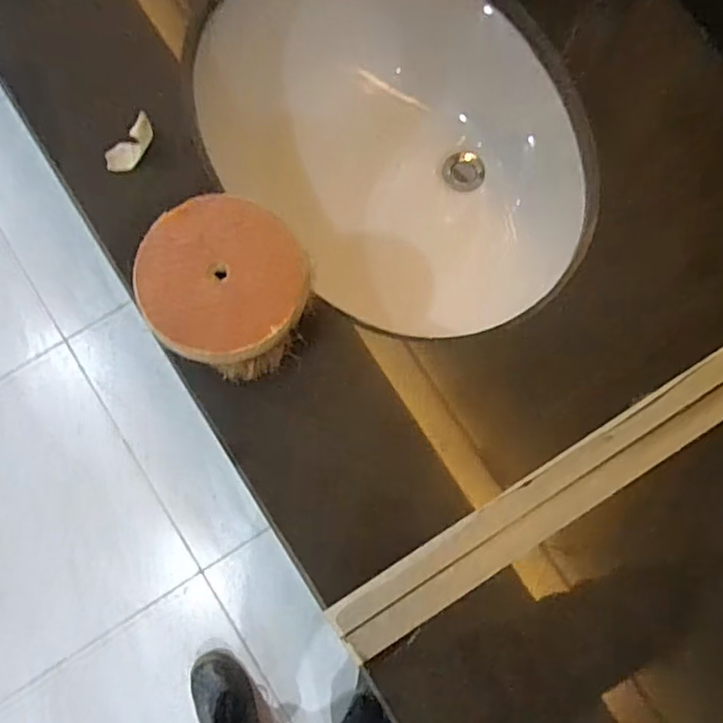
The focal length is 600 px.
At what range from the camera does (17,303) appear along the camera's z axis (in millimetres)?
1459

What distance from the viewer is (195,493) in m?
1.354

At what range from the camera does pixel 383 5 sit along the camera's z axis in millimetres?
707

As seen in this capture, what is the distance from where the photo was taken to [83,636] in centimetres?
130.8

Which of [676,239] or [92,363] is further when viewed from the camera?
[92,363]

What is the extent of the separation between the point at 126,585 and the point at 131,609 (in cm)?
5.9

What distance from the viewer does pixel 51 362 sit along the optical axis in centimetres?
137.3

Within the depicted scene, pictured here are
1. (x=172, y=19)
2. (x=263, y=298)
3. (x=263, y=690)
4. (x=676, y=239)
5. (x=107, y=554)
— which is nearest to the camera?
(x=263, y=298)

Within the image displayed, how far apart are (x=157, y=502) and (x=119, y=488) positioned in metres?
0.110

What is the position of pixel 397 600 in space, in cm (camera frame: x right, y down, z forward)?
(3.0, 19.9, 47.6)

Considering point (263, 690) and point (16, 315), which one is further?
point (16, 315)

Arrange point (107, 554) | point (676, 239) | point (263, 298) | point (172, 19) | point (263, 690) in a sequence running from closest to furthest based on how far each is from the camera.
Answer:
point (263, 298), point (676, 239), point (172, 19), point (263, 690), point (107, 554)

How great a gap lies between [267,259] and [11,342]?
122.9 centimetres

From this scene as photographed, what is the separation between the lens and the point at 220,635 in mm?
1244

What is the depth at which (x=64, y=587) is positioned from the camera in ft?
4.457

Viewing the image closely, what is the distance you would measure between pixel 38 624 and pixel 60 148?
1.218 metres

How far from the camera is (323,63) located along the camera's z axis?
723mm

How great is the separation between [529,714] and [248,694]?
873mm

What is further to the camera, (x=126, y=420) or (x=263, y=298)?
(x=126, y=420)

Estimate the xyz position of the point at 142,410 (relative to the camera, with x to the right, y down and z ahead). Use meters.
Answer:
(-0.505, 0.118, 1.388)

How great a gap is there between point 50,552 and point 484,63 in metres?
1.348

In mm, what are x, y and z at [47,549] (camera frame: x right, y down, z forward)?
(-742, 447, 1389)

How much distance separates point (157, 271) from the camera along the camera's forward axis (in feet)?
1.574
